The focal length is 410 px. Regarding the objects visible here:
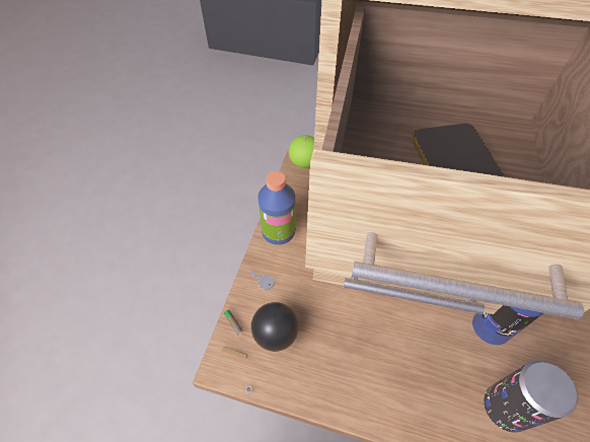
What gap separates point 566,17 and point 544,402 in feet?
1.343

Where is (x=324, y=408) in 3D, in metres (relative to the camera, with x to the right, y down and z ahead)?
(0.043, 0.271, 0.590)

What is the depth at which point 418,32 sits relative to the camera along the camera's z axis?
0.411 m

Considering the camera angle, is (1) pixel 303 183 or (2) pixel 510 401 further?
(1) pixel 303 183

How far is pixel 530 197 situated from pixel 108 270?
5.817 feet

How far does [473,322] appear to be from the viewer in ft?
2.164

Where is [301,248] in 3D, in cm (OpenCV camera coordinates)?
(1.1, 5.1, 74.6)

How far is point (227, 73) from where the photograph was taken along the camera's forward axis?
2.516 metres

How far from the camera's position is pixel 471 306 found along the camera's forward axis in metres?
0.423

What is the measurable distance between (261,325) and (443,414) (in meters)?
0.290

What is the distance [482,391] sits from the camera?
60.5cm

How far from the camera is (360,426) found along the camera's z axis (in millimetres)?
576

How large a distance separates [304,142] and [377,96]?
1.133 feet

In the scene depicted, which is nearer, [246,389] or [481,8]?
[481,8]

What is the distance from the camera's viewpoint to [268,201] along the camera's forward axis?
0.663 metres

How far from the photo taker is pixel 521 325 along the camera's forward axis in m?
0.578

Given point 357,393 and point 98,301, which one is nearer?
point 357,393
